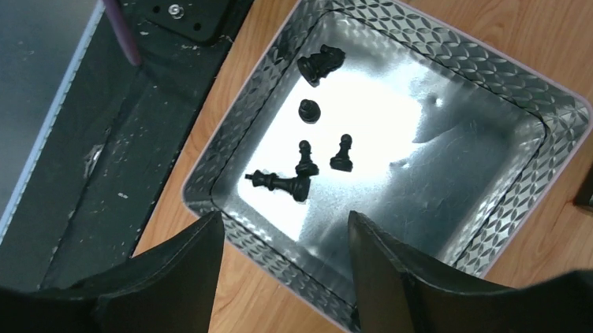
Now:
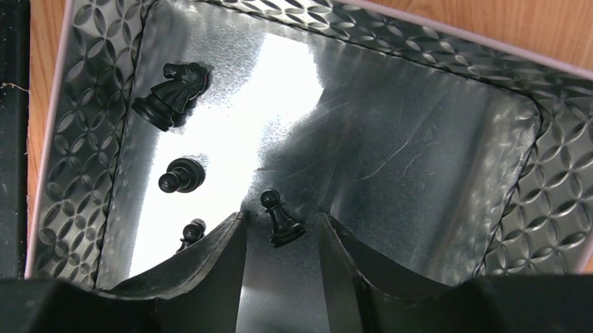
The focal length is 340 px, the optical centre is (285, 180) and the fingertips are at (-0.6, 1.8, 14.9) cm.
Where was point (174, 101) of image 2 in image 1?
[321, 65]
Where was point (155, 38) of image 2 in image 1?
[319, 31]
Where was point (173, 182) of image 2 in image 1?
[308, 104]
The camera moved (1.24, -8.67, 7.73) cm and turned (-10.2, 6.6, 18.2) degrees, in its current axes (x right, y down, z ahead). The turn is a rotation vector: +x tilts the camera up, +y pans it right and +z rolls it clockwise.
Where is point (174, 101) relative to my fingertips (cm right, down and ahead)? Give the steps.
In image 1: (321, 65)
Lens distortion: small
Corrected for the turn = (321, 65) rotated by (10.2, -6.6, -18.2) degrees = (233, -6)
Parallax in y = -6 - 101 = -107 px
Pixels from centre = -6 - 180 = -186 px
Depth = (focal length * move down - pixels from centre * move ahead) / parallax = (340 * (-8.67) - (-186) * 7.73) / (-107) = (-2947.8 - (-1437.78)) / (-107) = -1510.02 / (-107) = 14.1 cm
Right of the camera = (x - centre x) * depth / focal length = (174 - 285) * 14.1 / 340 = -4.6 cm
Down from the camera = (y - centre y) * depth / focal length = (101 - 180) * 14.1 / 340 = -3.3 cm
From the fingertips = (right, down, depth) - fingertips = (-4.6, -3.3, 14.1) - (-0.6, 1.8, 14.9) = (-4.0, -5.1, -0.8) cm
If I closed now, would that point be between the fingertips? no
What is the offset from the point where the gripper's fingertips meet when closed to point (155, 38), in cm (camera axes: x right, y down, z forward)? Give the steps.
In image 1: (319, 31)
Lens distortion: small
Corrected for the turn = (319, 31) rotated by (10.2, -6.6, -18.2) degrees = (218, -45)
Parallax in y = -45 - 38 = -83 px
Pixels from centre = -45 - 180 = -225 px
Depth = (focal length * move down - pixels from centre * move ahead) / parallax = (340 * (-8.67) - (-225) * 7.73) / (-83) = (-2947.8 - (-1739.25)) / (-83) = -1208.55 / (-83) = 14.6 cm
Right of the camera = (x - centre x) * depth / focal length = (155 - 285) * 14.6 / 340 = -5.6 cm
Down from the camera = (y - centre y) * depth / focal length = (38 - 180) * 14.6 / 340 = -6.1 cm
From the fingertips = (right, down, depth) - fingertips = (-5.6, -6.1, 14.6) - (-0.6, 1.8, 14.9) = (-5.0, -7.9, -0.3) cm
If I closed now, would that point be between the fingertips? no
